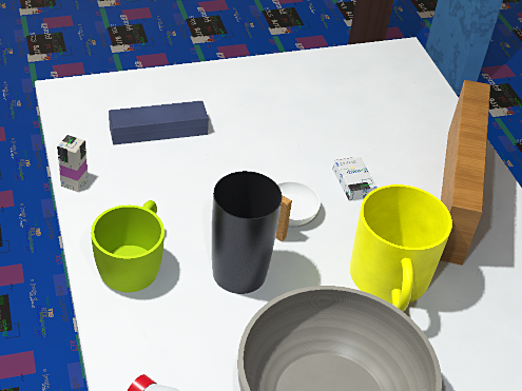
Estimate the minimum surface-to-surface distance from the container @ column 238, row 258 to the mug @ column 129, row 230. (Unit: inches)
Approx. 1.9 inches
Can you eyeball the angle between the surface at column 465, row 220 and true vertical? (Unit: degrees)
Approx. 0°
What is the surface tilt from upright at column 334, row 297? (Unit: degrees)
Approx. 5°
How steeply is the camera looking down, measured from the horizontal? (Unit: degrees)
Approx. 45°
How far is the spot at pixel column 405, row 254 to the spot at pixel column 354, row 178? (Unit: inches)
Approx. 7.2 inches
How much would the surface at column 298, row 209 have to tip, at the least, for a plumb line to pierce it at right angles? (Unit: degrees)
Approx. 0°
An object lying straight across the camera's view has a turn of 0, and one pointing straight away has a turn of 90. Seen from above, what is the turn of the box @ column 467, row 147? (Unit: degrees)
Approx. 78°
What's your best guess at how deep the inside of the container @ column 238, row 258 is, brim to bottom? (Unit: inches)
Approx. 4.5 inches
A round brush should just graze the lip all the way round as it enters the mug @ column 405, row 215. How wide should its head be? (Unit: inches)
Approx. 3.3 inches
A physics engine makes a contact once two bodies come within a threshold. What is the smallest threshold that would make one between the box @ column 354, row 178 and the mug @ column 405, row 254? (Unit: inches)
Approx. 2.6 inches
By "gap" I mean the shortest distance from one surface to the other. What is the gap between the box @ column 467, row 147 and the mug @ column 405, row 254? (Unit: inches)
Approx. 0.4 inches
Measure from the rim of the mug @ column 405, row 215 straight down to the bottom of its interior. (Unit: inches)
Approx. 3.3 inches
